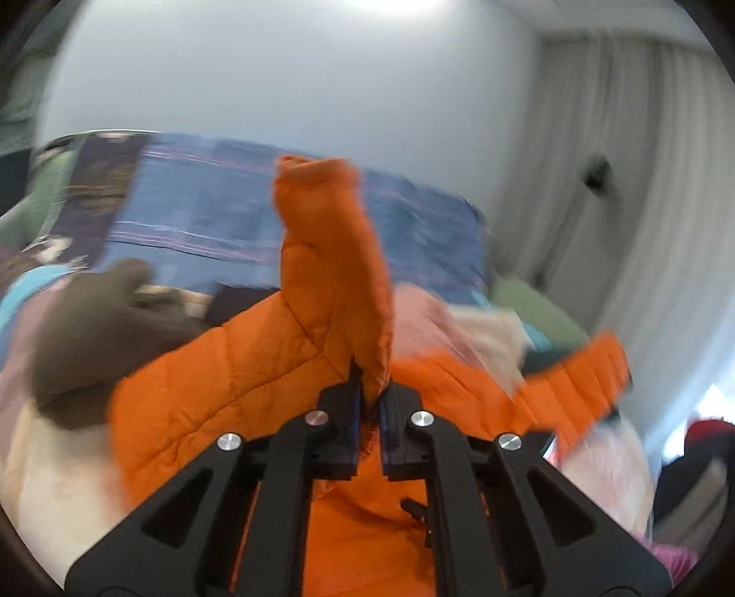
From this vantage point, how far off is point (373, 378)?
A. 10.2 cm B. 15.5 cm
A
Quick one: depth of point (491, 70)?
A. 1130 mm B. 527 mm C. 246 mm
A
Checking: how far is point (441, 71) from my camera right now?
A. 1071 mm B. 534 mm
A
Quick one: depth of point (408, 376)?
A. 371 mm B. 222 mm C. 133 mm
A
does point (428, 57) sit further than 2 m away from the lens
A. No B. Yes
A
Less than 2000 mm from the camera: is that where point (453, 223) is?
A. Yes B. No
A
